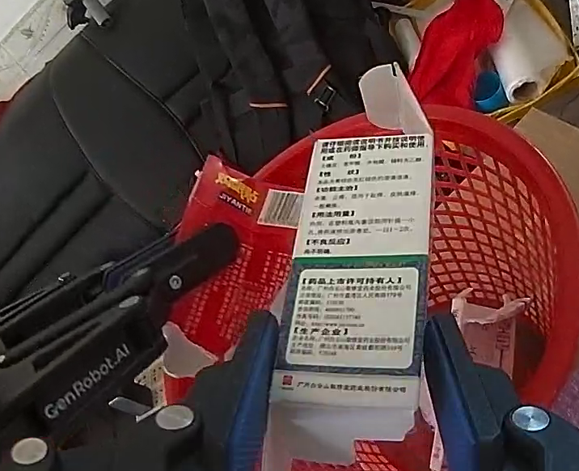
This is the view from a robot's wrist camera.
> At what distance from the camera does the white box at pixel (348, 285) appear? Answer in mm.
115 mm.
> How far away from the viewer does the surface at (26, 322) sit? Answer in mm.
183 mm.
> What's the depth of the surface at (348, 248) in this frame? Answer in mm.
120 mm.
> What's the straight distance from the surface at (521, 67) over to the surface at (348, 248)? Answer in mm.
602 mm.
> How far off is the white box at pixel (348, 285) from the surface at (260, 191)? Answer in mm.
118 mm.
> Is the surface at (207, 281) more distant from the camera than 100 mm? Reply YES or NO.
YES.
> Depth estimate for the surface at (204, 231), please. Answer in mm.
203 mm.
